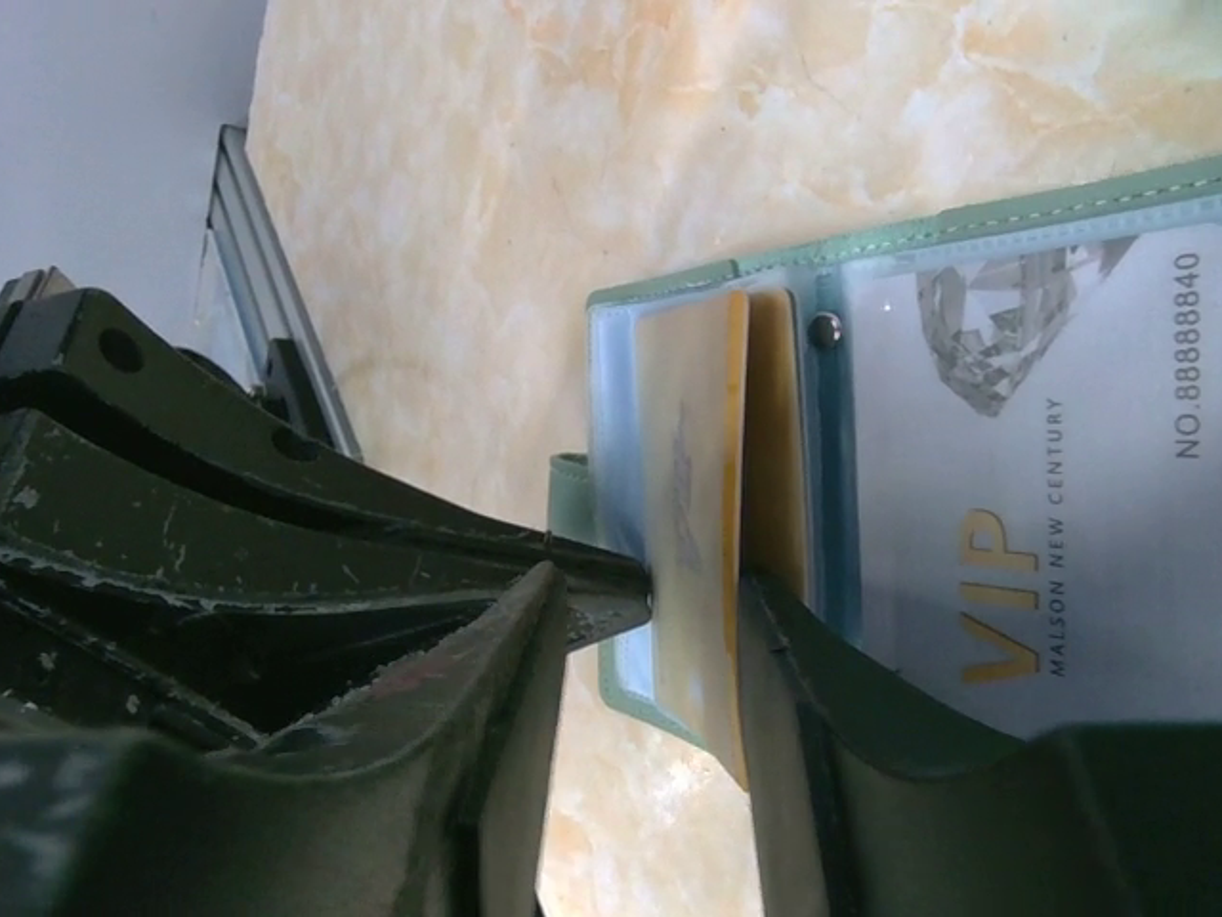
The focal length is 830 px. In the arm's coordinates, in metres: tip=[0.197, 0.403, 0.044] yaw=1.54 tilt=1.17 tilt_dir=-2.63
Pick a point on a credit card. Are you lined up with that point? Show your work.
Credit card: at (1070, 453)
Going straight down, the gripper lands at: (701, 574)
Error right in the picture ~ 0.066 m
Error up in the picture ~ 0.021 m
Picture right, in the arm's axes = (cos(yaw), sin(yaw)) = (cos(1.54), sin(1.54)) = (0.031, 1.000)
Picture up, in the arm's axes = (-sin(yaw), cos(yaw)) = (-1.000, 0.031)
Move = error right * picture right + error up * picture up = 0.066 * (0.031, 1.000) + 0.021 * (-1.000, 0.031) = (-0.019, 0.067) m
Goal = tip + move = (0.197, 0.403) + (-0.019, 0.067) = (0.178, 0.470) m
Distance to move = sqrt((-0.019)**2 + 0.067**2) = 0.070 m
Lined up (within 0.02 m)? 0.070 >= 0.02, so no
